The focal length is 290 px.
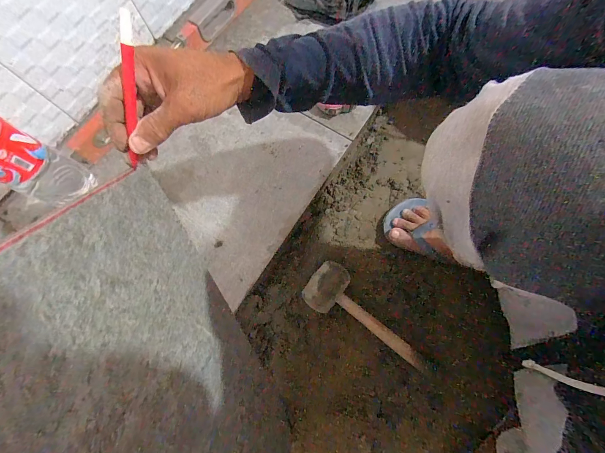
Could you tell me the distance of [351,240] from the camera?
0.597m

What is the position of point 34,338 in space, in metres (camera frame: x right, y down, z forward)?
(-0.150, 0.063, 0.164)

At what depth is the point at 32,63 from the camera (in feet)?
1.672

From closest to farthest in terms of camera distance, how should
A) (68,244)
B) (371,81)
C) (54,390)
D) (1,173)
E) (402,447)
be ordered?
1. (54,390)
2. (68,244)
3. (371,81)
4. (1,173)
5. (402,447)

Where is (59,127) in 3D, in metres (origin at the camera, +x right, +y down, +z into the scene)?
(-0.501, -0.204, 0.604)

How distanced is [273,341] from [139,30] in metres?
0.710

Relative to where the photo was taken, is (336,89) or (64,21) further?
(64,21)

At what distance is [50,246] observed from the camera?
188mm

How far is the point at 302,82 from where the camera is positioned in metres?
0.316

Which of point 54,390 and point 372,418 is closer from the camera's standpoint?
point 54,390

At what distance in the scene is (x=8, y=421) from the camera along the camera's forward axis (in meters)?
0.143

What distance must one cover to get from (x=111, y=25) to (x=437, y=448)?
39.27 inches

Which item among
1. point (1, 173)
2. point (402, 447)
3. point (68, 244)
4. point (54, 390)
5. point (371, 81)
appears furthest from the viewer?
point (402, 447)

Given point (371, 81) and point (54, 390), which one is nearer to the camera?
point (54, 390)

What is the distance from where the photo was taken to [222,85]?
0.276m

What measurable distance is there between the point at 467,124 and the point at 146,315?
285mm

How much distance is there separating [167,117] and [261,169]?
1.032ft

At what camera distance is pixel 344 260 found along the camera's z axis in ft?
1.945

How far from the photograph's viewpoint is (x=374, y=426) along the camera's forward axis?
529 mm

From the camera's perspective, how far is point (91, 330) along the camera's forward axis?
0.650 ft

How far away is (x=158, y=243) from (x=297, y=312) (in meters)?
0.330

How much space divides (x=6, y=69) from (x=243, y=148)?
39.5 centimetres

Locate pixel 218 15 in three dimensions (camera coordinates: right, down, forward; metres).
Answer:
(-0.187, -0.469, 0.651)
